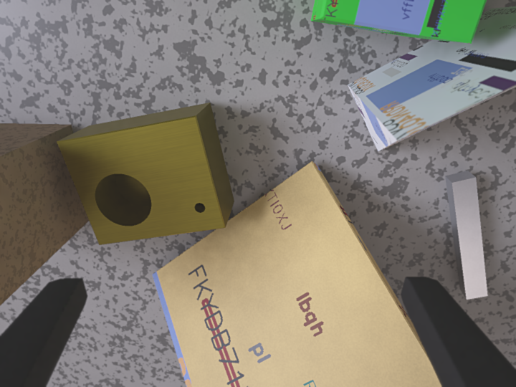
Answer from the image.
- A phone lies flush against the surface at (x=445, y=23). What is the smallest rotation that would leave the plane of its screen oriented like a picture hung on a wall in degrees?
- approx. 90 degrees
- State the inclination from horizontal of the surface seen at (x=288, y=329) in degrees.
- approx. 44 degrees
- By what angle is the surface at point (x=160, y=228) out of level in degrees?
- approx. 0 degrees
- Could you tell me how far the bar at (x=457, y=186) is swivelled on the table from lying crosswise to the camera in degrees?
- approx. 73 degrees
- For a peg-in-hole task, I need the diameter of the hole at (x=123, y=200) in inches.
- approx. 1 inch
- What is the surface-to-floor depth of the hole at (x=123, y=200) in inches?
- approx. 1 inch
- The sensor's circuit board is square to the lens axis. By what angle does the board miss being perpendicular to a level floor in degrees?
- approx. 66 degrees
